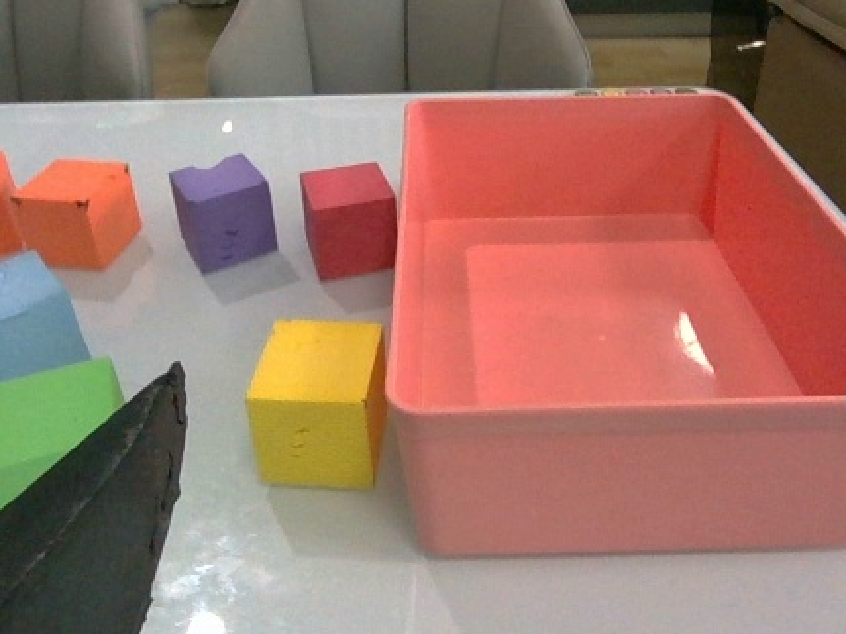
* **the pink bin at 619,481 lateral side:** right
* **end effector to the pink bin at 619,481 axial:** 15.6 centimeters
